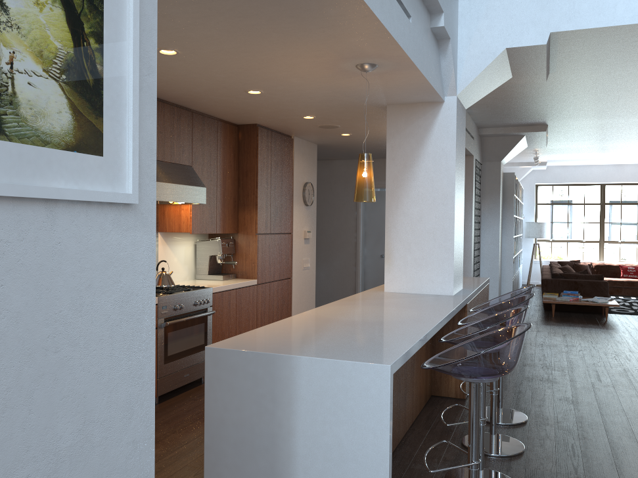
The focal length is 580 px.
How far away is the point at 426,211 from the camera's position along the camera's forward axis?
16.4ft

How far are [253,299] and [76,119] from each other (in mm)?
5080

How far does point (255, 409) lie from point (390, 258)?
8.83 feet

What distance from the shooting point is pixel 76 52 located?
1064 millimetres

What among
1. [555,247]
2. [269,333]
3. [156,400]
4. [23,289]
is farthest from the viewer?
[555,247]

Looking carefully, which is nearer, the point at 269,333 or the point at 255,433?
the point at 255,433

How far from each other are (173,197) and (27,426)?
13.1 ft

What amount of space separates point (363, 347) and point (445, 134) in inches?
107

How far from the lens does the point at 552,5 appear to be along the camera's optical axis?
15.1 ft

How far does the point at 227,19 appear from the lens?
3008 mm

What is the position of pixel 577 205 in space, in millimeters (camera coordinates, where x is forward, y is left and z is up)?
(14663, -6504, 834)

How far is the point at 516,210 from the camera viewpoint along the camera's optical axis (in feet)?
37.5

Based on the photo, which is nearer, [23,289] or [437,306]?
[23,289]

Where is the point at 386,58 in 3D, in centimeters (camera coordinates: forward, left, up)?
(367, -42, 114)

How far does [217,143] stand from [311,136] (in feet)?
4.91

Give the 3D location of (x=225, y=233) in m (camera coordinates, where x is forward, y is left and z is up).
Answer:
(5.97, 0.96, 0.06)

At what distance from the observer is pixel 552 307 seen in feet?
30.9

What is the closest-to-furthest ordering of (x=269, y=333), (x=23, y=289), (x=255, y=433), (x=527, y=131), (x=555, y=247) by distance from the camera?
(x=23, y=289), (x=255, y=433), (x=269, y=333), (x=527, y=131), (x=555, y=247)

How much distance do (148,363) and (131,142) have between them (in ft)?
1.59

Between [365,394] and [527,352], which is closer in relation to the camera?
[365,394]

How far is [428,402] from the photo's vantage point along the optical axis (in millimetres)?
4783

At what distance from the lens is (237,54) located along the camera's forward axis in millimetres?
3638

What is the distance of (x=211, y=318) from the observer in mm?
5307
